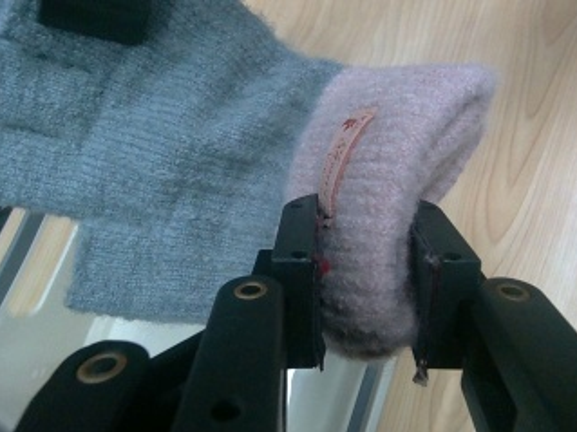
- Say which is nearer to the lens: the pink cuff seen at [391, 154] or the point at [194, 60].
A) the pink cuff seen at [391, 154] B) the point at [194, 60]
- A)
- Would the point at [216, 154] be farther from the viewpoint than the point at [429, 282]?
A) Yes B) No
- A)
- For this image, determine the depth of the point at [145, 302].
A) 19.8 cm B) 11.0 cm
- B)
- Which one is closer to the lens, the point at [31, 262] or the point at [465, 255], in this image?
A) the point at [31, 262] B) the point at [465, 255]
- B)
